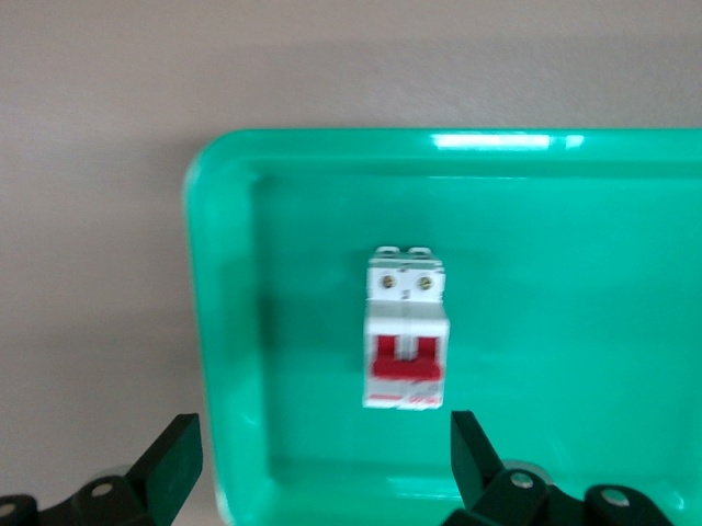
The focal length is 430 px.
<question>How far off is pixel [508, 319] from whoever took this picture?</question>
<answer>About 10.0 in</answer>
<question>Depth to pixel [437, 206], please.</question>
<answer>About 9.4 in</answer>
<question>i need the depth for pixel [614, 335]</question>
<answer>About 9.9 in</answer>
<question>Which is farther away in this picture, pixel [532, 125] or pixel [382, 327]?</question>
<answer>Pixel [532, 125]</answer>
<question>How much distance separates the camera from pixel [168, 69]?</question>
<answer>About 9.0 in</answer>
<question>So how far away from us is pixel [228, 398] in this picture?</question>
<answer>About 9.9 in</answer>
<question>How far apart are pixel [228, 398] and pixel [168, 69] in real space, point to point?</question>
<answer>About 7.5 in</answer>
